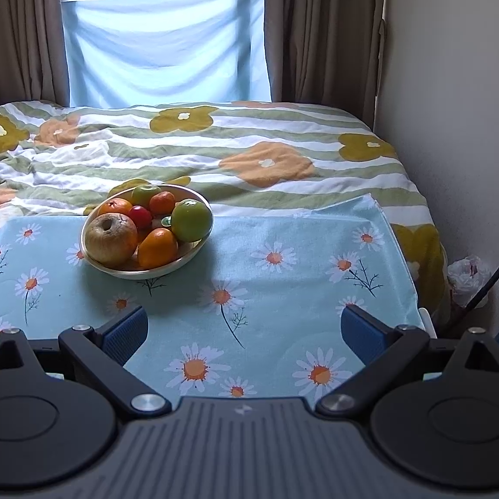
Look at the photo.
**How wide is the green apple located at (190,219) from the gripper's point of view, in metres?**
0.054 m

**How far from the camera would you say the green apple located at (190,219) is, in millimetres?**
407 mm

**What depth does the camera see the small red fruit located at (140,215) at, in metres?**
0.439 m

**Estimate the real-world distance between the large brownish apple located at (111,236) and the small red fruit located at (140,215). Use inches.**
2.6 in

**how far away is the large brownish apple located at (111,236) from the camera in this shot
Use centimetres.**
38.5 cm

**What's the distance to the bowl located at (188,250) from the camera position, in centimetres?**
43.7 cm

